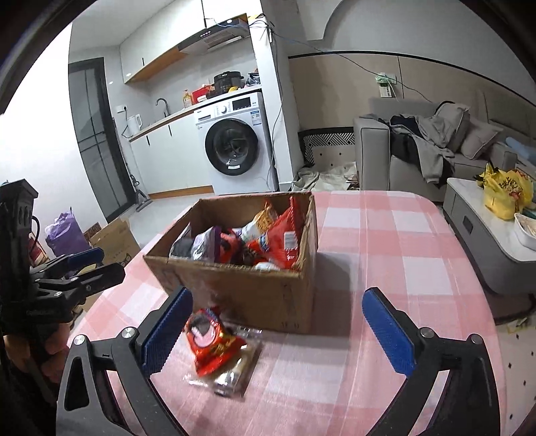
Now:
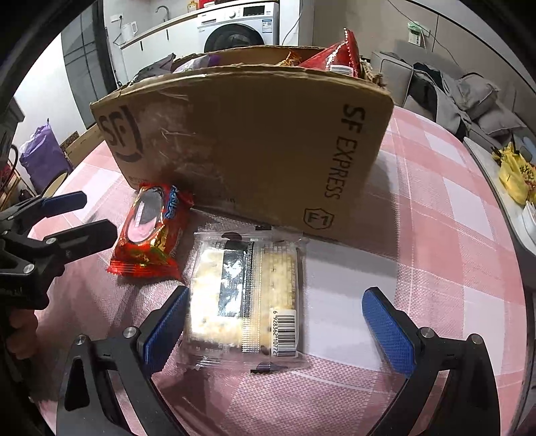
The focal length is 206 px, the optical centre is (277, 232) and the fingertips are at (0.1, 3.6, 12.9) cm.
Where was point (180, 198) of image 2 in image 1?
[216, 316]
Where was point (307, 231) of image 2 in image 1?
[288, 331]
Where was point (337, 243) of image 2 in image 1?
[307, 335]
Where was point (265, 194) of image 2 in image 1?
[261, 317]
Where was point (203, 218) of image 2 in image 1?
[231, 325]
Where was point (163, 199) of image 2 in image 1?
[206, 318]
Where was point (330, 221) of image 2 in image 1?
[297, 325]
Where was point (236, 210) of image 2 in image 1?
[249, 322]
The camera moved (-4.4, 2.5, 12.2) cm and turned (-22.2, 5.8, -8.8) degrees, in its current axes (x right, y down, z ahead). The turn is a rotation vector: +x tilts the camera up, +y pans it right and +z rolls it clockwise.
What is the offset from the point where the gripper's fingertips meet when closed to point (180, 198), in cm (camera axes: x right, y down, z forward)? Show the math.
Same point in image 1: (216, 316)
Lens distortion: too large to triangulate
Depth ≈ 13.2 cm
Right of the camera ≈ -6.8 cm
Down from the camera ≈ -2.4 cm
Offset = (right, down, depth) - fingertips = (-6.8, -2.4, 13.2) - (0.1, 3.6, 12.9) = (-6.9, -6.0, 0.3) cm
If I closed now, would that point be between the fingertips? no
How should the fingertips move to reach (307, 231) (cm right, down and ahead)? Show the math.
Same point in image 1: (288, 331)
Lens distortion: small
Corrected for the turn = (288, 331) rotated by (22.2, -5.8, 8.8) degrees = (259, 244)
Disparity in x = 259 - 307 = -48 px
Pixels from centre = 259 - 277 = -18 px
Depth = (focal length * move right - pixels from centre * move ahead) / disparity = (206 * (-4.4) - (-18) * 12.2) / (-48) = (-906.4 - (-219.6)) / (-48) = -686.8 / (-48) = 14.3 cm
Right of the camera = (x - centre x) * depth / focal length = (307 - 277) * 14.3 / 206 = 2.1 cm
Down from the camera = (y - centre y) * depth / focal length = (231 - 232) * 14.3 / 206 = -0.1 cm
Offset = (right, down, depth) - fingertips = (2.1, -0.1, 14.3) - (0.1, 3.6, 12.9) = (2.0, -3.7, 1.4) cm
If I closed now, would that point be between the fingertips? no
